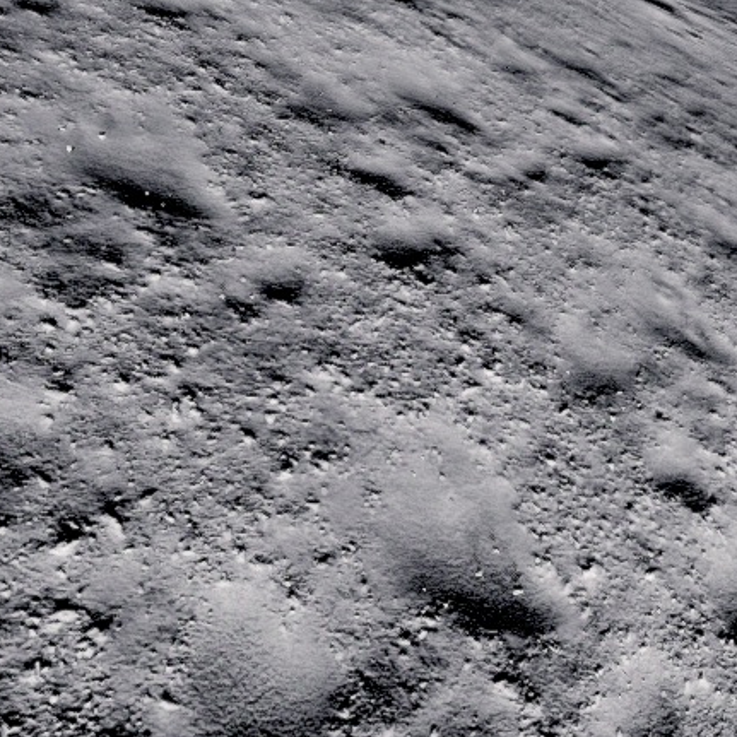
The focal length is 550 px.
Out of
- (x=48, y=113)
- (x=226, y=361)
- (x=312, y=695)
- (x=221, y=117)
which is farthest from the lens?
(x=221, y=117)

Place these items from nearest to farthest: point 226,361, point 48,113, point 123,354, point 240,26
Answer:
point 123,354
point 226,361
point 48,113
point 240,26

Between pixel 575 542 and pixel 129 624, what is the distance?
10.2ft

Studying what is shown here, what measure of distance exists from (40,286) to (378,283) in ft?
8.74

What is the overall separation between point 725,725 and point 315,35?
8113mm

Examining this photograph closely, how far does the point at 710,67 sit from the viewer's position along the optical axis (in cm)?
1177

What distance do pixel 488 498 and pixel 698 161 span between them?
775 centimetres

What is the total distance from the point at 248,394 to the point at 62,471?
1.24 m

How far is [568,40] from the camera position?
9930 millimetres

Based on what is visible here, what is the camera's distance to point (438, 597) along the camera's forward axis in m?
3.64

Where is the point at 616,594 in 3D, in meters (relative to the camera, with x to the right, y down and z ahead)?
(1.83, 1.66, 4.14)

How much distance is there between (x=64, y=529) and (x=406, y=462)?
2212 mm

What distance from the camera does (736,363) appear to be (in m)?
6.22

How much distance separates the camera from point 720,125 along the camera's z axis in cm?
1002

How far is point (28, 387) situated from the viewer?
3.39 metres

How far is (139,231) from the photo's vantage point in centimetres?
431

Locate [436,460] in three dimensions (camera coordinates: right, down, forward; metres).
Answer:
(0.51, 0.69, 4.16)

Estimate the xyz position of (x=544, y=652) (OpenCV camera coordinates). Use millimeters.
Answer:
(1162, 1869, 3722)

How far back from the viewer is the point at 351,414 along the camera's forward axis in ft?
13.4

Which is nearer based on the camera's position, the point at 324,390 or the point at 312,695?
the point at 312,695

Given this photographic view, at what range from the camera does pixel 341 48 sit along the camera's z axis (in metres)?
6.98

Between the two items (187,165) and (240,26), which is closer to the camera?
(187,165)

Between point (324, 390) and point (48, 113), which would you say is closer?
point (324, 390)
